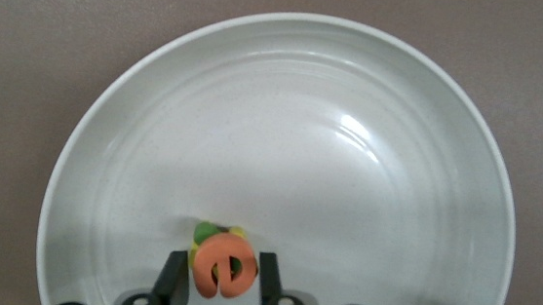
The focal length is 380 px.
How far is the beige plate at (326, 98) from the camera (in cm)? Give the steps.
Physical size ≈ 18.5 cm
Edge pixels: (66, 144), (514, 212)
Size in the image = sqrt((514 - 66)^2 + (212 - 144)^2) = 453 px
Distance from the camera = focal length * physical size / size in the image = 380 * 18.5 / 453 = 15.5 cm
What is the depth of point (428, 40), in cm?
17.7
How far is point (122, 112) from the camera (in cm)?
15.0
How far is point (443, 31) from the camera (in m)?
0.18
